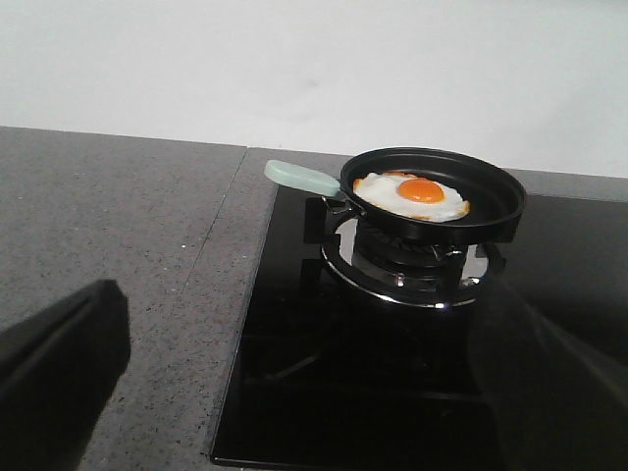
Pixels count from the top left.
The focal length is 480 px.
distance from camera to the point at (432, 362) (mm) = 359
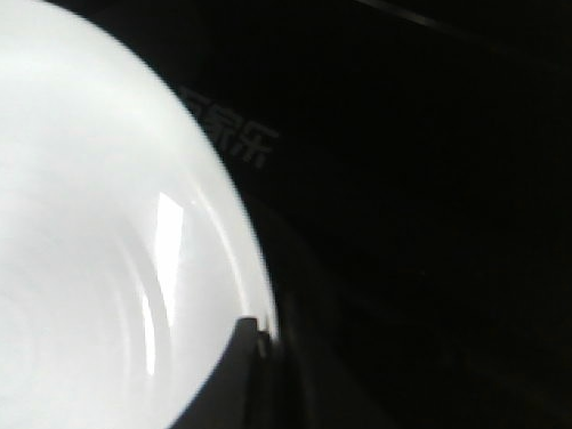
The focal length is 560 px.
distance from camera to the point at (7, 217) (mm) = 146
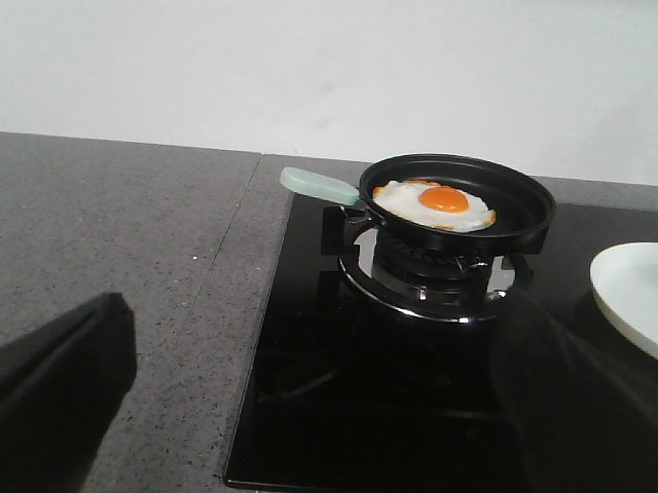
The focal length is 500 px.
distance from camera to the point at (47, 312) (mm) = 396
